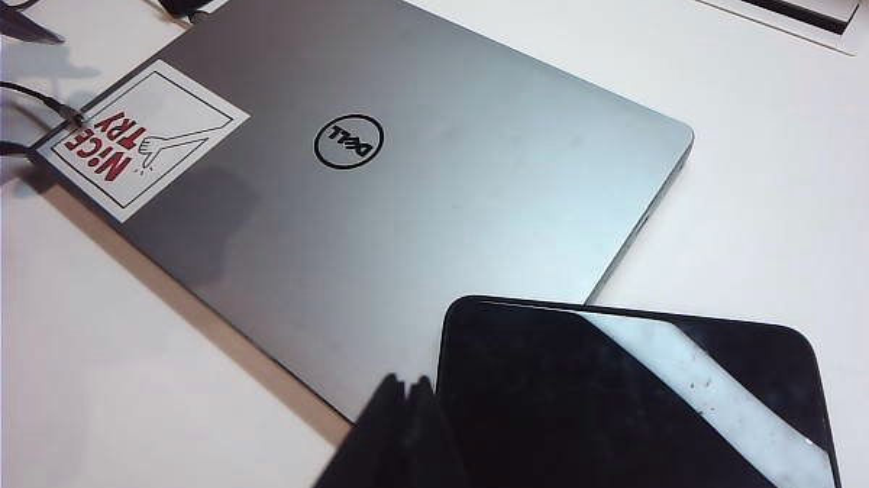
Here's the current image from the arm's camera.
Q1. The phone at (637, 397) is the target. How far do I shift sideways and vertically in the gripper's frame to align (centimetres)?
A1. Move the gripper 7.5 centimetres right and 15.0 centimetres down.

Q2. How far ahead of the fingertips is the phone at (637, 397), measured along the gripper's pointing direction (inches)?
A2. Estimated 4.7 inches.

